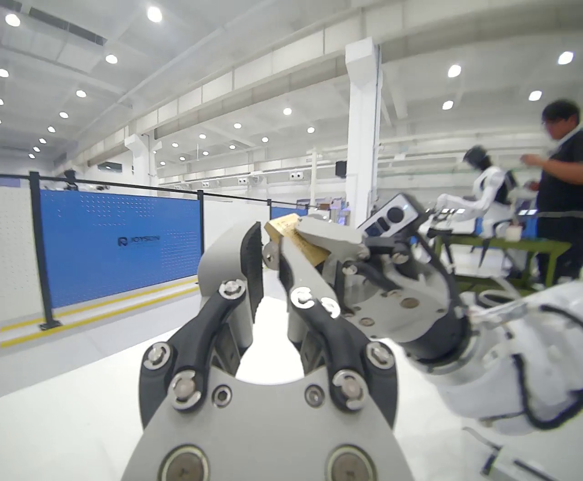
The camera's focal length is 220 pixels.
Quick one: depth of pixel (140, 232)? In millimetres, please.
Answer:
2092 millimetres
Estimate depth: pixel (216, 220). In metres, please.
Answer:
2.862 metres
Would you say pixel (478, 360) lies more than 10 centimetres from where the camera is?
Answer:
yes
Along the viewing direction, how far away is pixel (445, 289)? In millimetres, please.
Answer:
152 millimetres
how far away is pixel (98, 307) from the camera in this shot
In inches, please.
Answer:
73.0 inches
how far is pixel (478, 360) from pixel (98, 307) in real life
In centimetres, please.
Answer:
247.1 centimetres
